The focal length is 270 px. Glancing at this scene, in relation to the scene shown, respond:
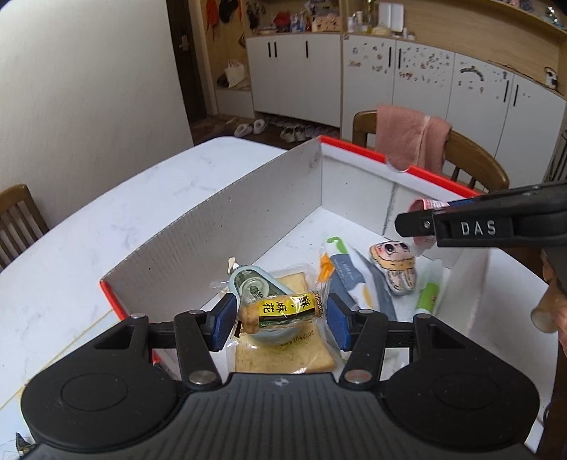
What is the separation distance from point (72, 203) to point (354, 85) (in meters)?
1.904

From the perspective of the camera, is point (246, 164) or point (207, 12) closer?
point (246, 164)

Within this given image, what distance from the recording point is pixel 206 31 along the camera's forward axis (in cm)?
217.3

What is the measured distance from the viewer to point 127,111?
0.939 meters

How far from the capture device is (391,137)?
605 millimetres

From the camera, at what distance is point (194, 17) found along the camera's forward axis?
2039 millimetres

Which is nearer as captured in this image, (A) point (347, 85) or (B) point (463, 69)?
(B) point (463, 69)

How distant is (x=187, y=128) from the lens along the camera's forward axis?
1.236 meters

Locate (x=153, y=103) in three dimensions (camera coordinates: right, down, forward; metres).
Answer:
(-0.589, -0.613, 1.024)

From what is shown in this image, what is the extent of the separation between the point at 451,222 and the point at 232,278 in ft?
0.601

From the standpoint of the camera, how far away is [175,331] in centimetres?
8.4

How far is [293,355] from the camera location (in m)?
0.194

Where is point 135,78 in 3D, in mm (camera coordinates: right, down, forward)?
(-640, -693, 888)

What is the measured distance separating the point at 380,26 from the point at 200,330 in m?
2.182

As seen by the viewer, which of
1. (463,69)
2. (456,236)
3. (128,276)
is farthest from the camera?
(463,69)

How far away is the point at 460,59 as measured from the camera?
1.052 m

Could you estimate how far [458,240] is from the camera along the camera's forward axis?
110 mm

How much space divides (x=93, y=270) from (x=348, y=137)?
2054 mm

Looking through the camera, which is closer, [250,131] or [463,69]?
[463,69]

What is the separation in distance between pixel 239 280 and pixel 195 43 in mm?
3131

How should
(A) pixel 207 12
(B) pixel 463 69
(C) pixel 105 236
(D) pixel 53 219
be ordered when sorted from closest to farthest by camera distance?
(C) pixel 105 236 < (D) pixel 53 219 < (B) pixel 463 69 < (A) pixel 207 12

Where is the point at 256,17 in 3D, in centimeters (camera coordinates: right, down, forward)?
(-23.2, -208.0, 188.3)

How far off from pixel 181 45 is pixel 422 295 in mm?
3153
